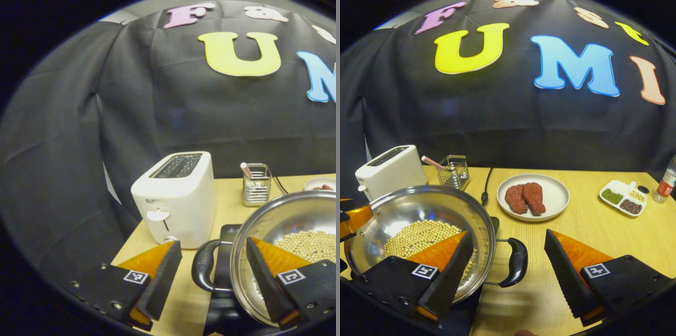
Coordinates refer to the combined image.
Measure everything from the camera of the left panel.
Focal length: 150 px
Query: Along the viewing direction, how far away is the black induction cooktop at x=227, y=235?
Result: Roughly 22.7 centimeters.
Query: How much is the distance from the spot at x=160, y=264 to the black induction cooktop at x=227, y=235?
Result: Best guess: 18.1 centimeters.
Query: Hey, which is nearer the camera, the spot at x=253, y=108 or the white toaster at x=177, y=200?
Result: Closer: the white toaster at x=177, y=200
Query: Which one is closer up, the spot at x=137, y=160 or the spot at x=237, y=184?
Result: The closer one is the spot at x=237, y=184.
Query: Which lies at a shorter distance from the camera: the spot at x=283, y=270 or the spot at x=207, y=226?
Result: It's the spot at x=283, y=270.
Query: Camera distance of the spot at x=160, y=264?
Result: It's about 9.7 centimeters away.
Query: Range to the spot at x=114, y=80?
Result: It's about 57.5 centimeters away.
Query: Kindly provide the distance between the spot at x=237, y=184 and the white toaster at x=177, y=200.
Result: Roughly 38.0 centimeters.
